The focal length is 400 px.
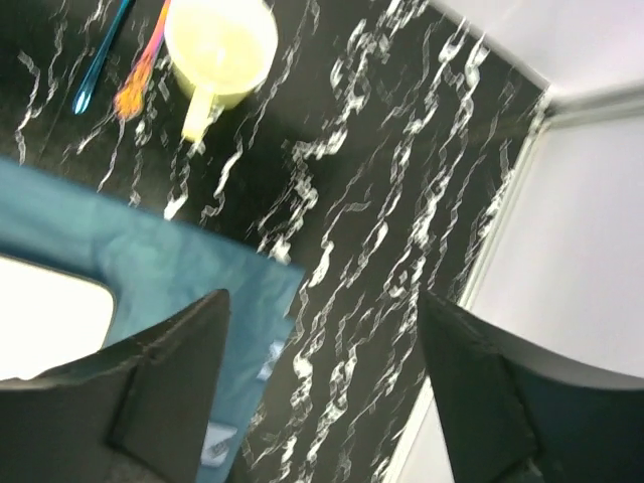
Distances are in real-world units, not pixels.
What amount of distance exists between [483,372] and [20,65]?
453 millimetres

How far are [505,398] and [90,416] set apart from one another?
7.5cm

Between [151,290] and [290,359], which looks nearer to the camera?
[151,290]

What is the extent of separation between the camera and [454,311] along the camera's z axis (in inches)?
4.56

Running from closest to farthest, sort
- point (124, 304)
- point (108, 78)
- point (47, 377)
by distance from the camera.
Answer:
1. point (47, 377)
2. point (108, 78)
3. point (124, 304)

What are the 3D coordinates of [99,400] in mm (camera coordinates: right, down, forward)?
(-38, 26, 66)

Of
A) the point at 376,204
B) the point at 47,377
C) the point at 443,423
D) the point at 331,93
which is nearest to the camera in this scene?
the point at 47,377

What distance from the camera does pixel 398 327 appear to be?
1.703 feet

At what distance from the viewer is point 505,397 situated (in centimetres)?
7.7

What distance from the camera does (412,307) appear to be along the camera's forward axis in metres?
0.52

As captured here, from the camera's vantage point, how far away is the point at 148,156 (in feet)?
1.30

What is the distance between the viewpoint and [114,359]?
0.273ft

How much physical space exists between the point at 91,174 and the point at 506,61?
20.42 inches

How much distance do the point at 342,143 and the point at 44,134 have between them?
0.984 ft

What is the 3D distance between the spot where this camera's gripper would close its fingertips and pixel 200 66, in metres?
0.24

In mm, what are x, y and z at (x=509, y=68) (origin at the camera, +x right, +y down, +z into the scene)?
(245, -236, 520)

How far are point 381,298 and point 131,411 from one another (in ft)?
1.46

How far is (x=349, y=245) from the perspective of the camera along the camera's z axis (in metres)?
0.48

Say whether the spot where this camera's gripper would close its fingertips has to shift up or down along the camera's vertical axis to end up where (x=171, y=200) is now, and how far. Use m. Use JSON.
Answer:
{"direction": "up", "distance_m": 0.066}

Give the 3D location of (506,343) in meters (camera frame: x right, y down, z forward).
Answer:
(0.042, 0.023, 0.091)

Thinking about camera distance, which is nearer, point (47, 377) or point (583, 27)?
point (47, 377)

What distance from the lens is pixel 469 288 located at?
1.802ft

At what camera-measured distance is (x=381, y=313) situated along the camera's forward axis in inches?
19.99

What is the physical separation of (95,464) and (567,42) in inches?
22.72

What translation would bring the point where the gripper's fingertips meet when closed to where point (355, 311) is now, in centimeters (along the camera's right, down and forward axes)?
(3.9, 6.3, 34.6)

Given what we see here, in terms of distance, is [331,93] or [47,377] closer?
[47,377]

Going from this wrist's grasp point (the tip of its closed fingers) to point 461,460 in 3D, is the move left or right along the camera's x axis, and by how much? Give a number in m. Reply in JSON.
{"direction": "right", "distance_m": 0.037}
